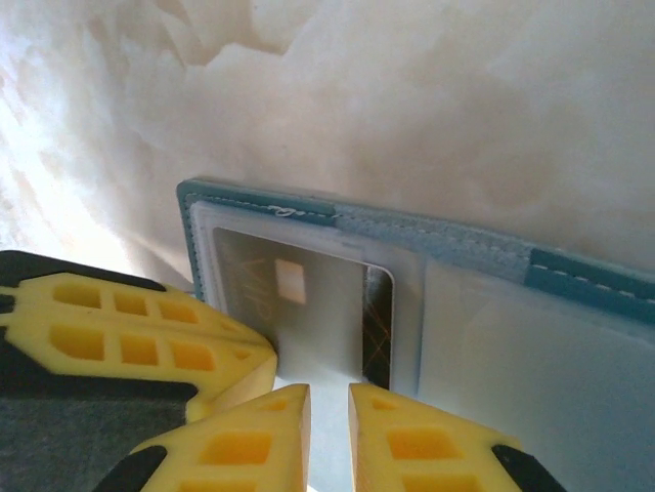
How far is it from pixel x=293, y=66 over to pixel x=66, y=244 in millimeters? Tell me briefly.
Straight line: 180 mm.
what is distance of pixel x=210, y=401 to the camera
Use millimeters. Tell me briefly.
About 83 mm.
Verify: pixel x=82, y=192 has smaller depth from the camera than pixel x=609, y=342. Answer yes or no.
No.
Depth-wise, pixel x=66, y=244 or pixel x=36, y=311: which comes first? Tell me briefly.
Pixel x=36, y=311, I think.
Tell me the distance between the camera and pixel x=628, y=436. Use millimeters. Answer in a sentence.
I'd say 71 mm.
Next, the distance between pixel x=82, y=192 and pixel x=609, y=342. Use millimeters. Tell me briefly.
Approximately 191 mm.
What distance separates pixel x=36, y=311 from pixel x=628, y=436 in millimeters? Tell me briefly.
Looks like 117 mm.
